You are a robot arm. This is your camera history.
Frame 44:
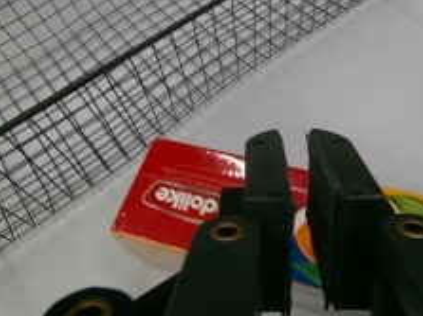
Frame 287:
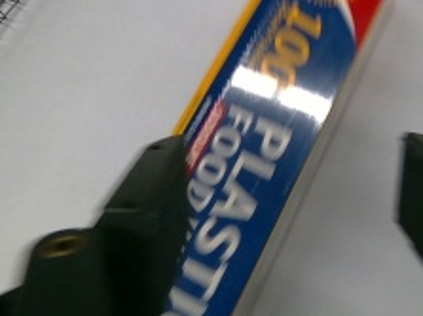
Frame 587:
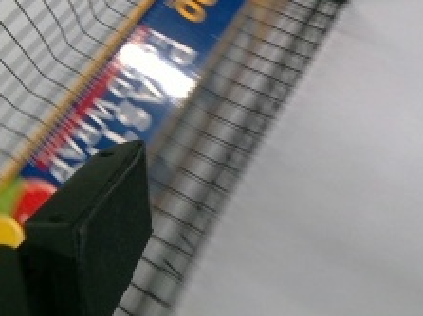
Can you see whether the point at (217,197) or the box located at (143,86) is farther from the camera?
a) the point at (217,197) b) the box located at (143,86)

a)

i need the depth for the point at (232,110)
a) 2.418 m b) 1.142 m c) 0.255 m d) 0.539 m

c)

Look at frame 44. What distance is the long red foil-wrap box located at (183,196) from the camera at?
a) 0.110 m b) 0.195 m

b)

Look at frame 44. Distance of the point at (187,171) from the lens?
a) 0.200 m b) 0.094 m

a)

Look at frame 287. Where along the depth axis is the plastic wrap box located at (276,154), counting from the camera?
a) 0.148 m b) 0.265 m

a)

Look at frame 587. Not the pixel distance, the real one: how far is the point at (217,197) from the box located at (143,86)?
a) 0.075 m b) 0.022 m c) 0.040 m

a)

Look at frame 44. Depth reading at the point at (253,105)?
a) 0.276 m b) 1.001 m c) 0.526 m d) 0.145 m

a)

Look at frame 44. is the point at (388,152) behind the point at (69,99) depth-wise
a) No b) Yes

a)

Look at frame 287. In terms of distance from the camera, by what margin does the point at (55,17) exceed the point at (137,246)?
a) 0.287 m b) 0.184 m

b)

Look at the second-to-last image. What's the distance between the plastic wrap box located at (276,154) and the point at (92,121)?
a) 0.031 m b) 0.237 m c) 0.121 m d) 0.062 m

c)

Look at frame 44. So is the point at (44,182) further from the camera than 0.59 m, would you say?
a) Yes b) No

b)

